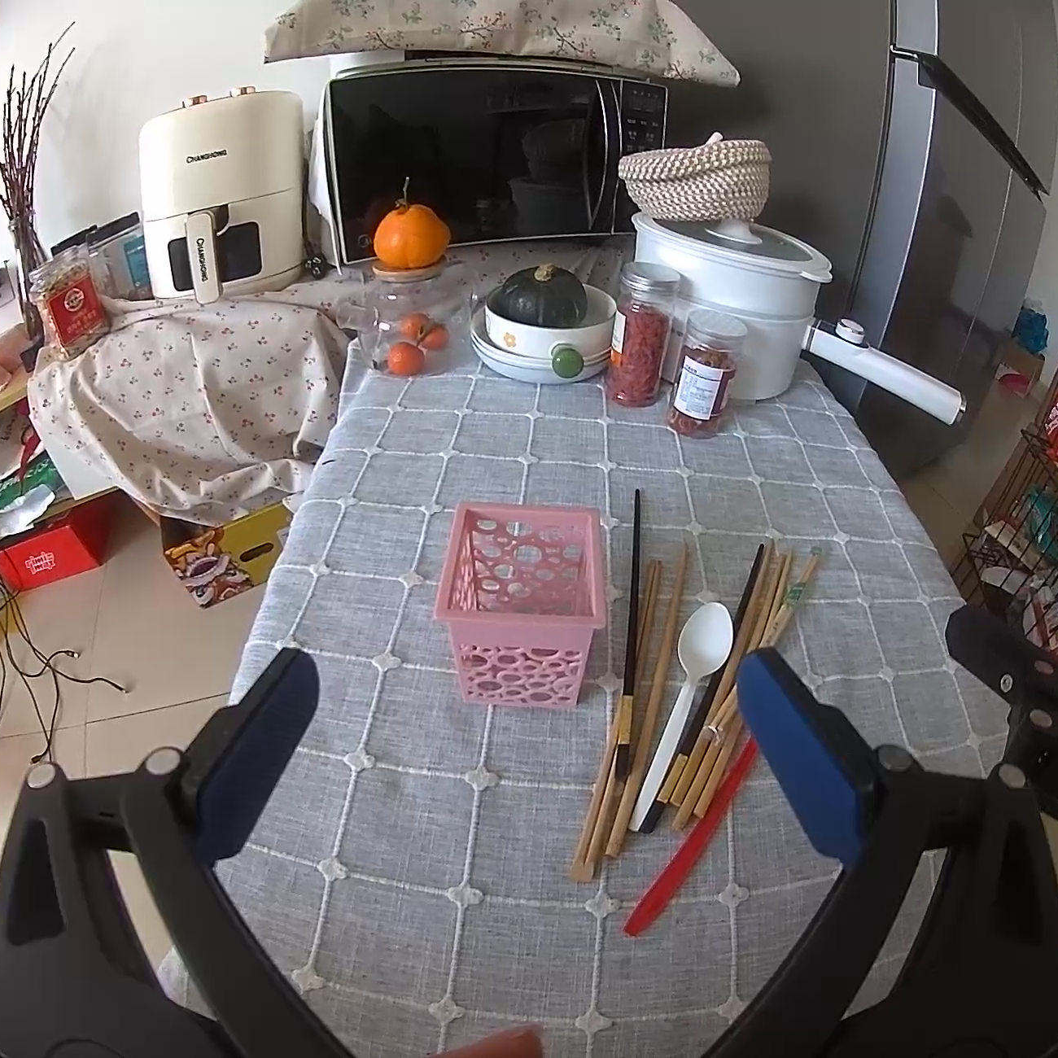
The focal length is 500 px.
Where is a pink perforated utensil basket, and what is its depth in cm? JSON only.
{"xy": [522, 596], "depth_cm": 31.1}
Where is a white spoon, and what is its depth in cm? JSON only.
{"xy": [708, 633], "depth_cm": 30.8}
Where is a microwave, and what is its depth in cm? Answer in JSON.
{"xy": [513, 148], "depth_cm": 50.1}
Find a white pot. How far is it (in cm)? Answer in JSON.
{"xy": [758, 273], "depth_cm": 40.2}
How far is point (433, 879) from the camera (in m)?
0.205
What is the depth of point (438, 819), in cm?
23.1
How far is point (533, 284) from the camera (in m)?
0.499
